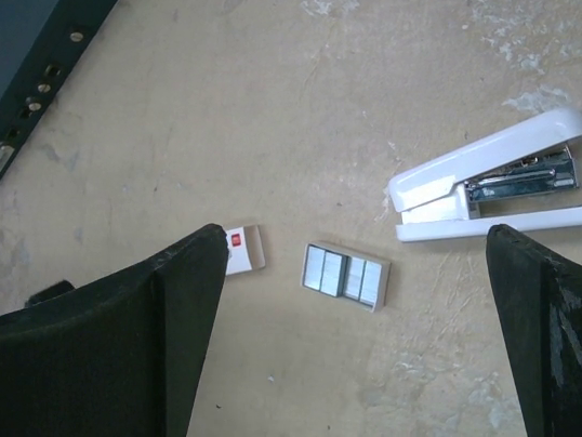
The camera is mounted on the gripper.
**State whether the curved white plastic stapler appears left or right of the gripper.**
right

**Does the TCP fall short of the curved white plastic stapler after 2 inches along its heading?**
yes

